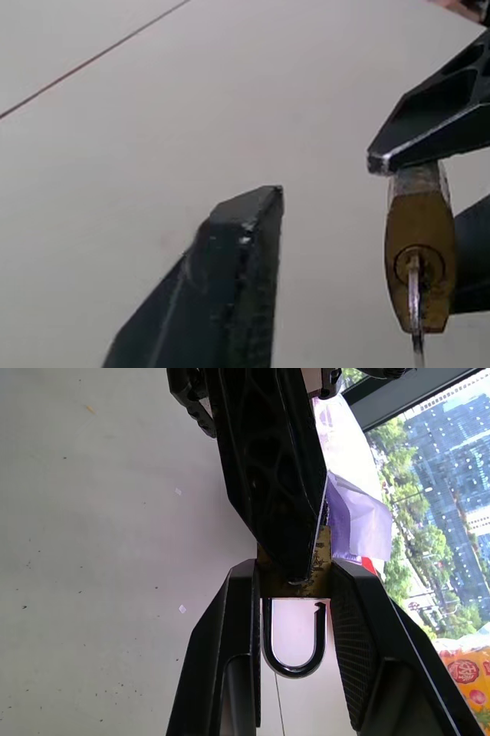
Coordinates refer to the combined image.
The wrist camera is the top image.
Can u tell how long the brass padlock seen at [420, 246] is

approx. 0.031 m

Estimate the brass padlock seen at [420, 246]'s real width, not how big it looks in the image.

approx. 0.012 m

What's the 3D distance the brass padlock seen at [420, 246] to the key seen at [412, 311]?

approx. 0.012 m

